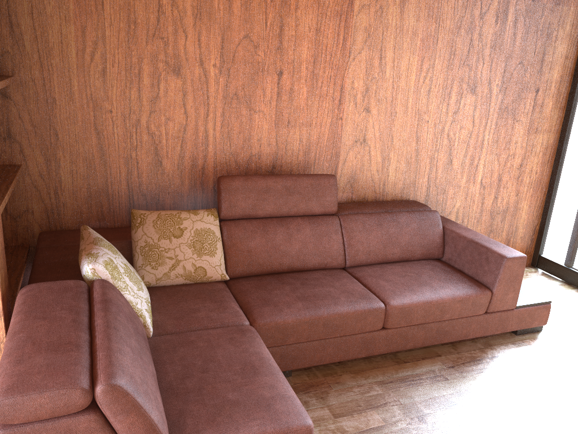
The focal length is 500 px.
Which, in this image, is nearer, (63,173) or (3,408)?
(3,408)

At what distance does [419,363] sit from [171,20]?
195 centimetres

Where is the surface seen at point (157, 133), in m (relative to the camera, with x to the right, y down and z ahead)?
(-0.67, -0.42, 2.40)

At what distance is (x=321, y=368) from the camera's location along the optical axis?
2.25 m

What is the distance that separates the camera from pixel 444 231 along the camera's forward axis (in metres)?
2.85

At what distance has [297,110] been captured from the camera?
264 cm

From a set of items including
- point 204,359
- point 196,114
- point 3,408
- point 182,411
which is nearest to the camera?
point 3,408

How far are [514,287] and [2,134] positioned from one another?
2.49 m

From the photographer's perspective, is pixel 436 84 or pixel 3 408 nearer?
pixel 3 408

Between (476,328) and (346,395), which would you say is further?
(476,328)

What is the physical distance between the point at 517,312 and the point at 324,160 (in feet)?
4.23

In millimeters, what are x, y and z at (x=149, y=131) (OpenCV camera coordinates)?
(-706, -422, 2387)

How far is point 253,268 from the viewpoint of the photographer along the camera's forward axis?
2384 millimetres

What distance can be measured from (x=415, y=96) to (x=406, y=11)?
1.51 feet

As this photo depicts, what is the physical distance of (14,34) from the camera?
2072mm

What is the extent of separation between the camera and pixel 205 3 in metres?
2.32

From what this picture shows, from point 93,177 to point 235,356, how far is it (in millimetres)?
1186

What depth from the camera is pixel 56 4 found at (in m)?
2.10

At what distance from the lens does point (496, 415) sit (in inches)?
79.7

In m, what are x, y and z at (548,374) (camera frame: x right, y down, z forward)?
(1.17, 0.72, 2.33)

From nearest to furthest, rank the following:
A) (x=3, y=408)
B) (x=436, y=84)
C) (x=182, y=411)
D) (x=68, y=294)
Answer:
(x=3, y=408) → (x=182, y=411) → (x=68, y=294) → (x=436, y=84)

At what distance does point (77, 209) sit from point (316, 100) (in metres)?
1.32

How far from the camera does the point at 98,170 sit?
2356 mm
